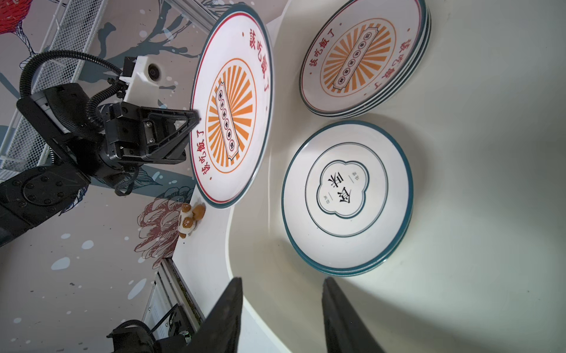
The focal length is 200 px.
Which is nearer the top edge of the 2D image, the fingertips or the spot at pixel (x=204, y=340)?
the fingertips
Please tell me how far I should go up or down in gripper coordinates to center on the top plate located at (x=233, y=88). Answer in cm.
6.8 centimeters up
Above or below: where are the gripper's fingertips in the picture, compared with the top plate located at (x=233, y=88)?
below
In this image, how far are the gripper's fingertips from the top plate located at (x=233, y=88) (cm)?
approximately 18.1 centimeters
